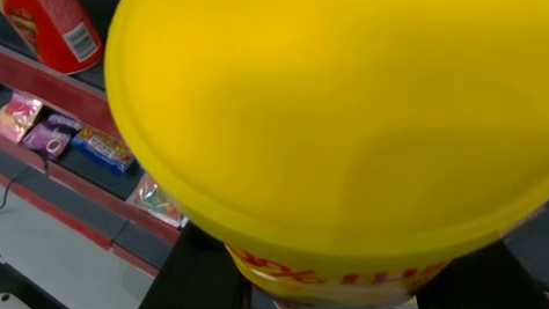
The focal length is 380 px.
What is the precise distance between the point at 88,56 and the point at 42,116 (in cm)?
63.5

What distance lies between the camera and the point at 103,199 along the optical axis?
0.830 meters

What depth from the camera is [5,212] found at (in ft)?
4.546

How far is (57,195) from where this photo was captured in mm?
1281

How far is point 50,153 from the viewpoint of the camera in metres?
0.867

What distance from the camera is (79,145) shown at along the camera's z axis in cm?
86.0

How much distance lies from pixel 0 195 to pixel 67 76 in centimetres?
130.2

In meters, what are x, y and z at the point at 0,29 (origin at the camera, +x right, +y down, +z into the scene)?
(-0.319, -0.146, 0.459)

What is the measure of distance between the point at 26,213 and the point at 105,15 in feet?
3.865

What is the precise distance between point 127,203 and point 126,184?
41 millimetres

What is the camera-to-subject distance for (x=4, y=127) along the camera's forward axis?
0.917 metres

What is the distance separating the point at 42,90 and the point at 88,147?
1.468ft

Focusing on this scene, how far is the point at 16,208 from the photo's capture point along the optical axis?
138.2 cm

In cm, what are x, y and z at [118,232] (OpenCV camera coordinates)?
(-47.5, 23.7, 119.4)

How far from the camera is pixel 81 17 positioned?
1.220 ft

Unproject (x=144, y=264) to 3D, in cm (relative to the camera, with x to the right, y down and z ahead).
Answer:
(-38.6, 32.6, 115.5)

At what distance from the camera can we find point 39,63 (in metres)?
0.421
